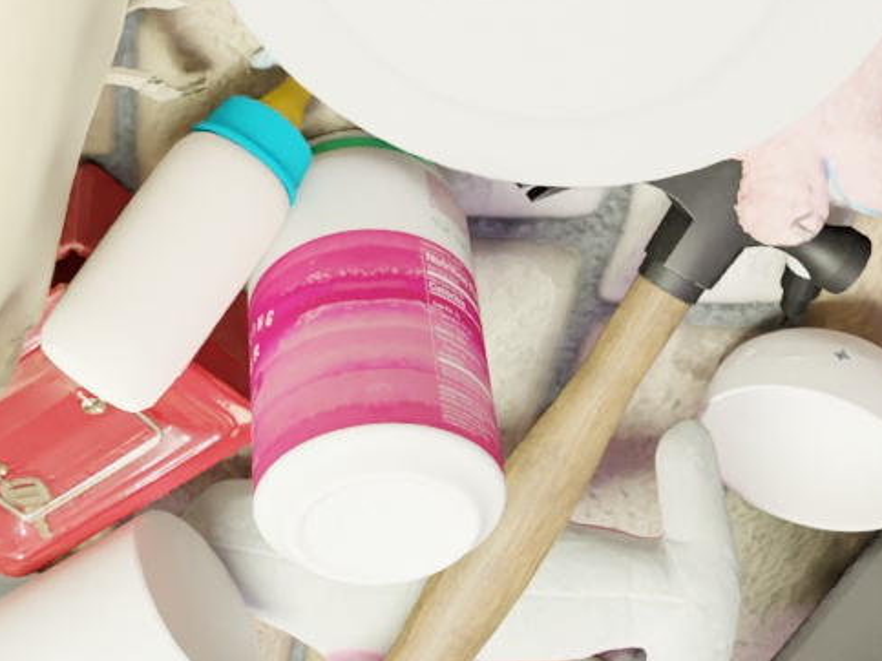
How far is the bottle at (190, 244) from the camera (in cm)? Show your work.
Edge pixels: (303, 87), (84, 391)
Real span ≈ 13.6 cm
Apparent span = √((303 - 84)² + (391 - 87)²) = 375 px
Focal length ≈ 1680 px
Depth = focal length · real span / apparent span = 1680 · 13.6 / 375 = 60.9 cm
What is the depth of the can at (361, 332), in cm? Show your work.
Edge pixels: (366, 137), (378, 586)
Real span ≈ 16.8 cm
Apparent span = √((378 - 366)² + (586 - 137)²) = 449 px
Depth = focal length · real span / apparent span = 1680 · 16.8 / 449 = 62.9 cm
